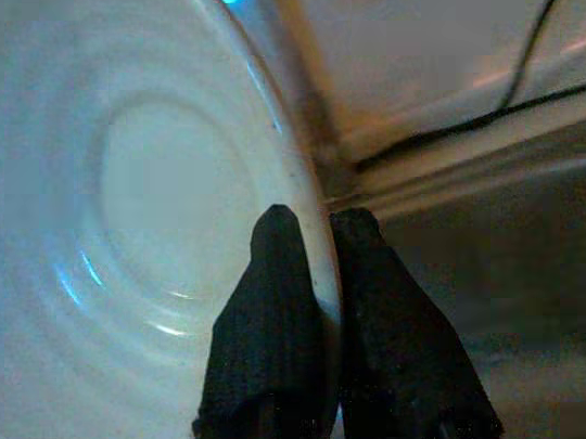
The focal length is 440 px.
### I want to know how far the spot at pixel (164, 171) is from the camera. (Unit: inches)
5.3 in.

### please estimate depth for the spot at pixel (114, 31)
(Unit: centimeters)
11.1 cm from the camera.

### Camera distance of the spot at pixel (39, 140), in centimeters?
That's 14.6 cm.

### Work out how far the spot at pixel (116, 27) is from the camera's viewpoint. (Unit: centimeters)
Its depth is about 10.9 cm.

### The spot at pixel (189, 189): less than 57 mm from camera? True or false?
false

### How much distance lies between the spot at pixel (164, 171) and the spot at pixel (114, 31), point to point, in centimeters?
I get 4.3 cm.

